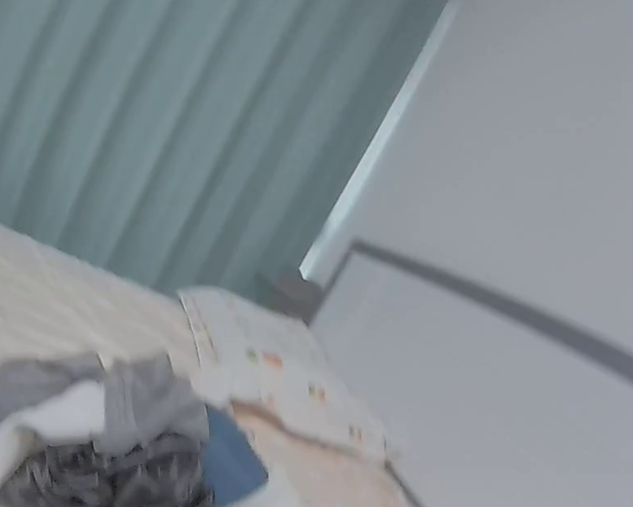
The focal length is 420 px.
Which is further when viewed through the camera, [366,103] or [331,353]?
[366,103]

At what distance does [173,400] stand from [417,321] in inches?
30.06

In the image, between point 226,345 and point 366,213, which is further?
point 366,213

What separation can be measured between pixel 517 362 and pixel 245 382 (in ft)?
1.675

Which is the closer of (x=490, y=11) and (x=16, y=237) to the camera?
(x=16, y=237)

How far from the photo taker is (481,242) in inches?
40.81

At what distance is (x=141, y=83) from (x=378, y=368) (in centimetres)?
124.4

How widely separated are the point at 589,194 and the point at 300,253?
115.7 cm

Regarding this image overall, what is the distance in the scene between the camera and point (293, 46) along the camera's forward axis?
162.2cm

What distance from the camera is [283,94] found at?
1.642 meters

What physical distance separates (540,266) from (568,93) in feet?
1.643

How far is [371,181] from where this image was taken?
1.664 m

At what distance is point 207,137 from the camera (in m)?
1.559

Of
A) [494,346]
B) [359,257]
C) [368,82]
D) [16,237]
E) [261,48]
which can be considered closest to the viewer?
[494,346]

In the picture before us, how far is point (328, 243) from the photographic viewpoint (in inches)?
67.02

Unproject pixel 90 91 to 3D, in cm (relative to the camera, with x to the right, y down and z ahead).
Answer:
(-75.9, -61.3, 136.6)

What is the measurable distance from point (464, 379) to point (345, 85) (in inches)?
50.94

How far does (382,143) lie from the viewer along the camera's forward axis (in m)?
1.750

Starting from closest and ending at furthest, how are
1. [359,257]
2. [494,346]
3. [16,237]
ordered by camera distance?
[494,346] < [16,237] < [359,257]

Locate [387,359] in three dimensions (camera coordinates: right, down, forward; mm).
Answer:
(182, 257, 1046)

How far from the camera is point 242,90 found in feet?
5.174

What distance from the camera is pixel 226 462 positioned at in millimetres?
391

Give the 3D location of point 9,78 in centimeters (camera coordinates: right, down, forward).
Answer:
(-102.3, -68.6, 124.0)
